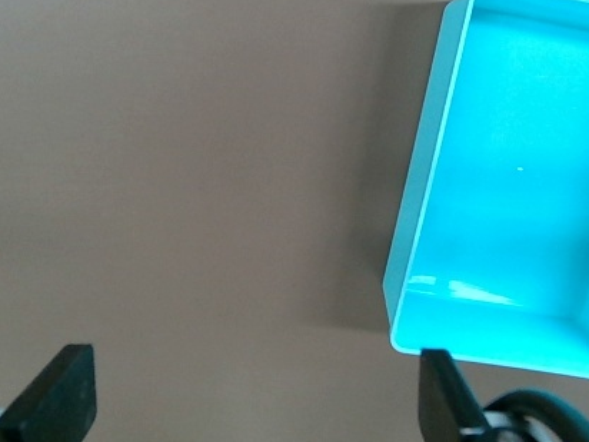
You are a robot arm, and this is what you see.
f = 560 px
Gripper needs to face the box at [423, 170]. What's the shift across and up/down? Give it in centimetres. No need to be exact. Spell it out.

Right: twelve centimetres and up: one centimetre.

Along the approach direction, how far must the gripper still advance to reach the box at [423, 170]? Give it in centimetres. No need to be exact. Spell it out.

Thirty-two centimetres.

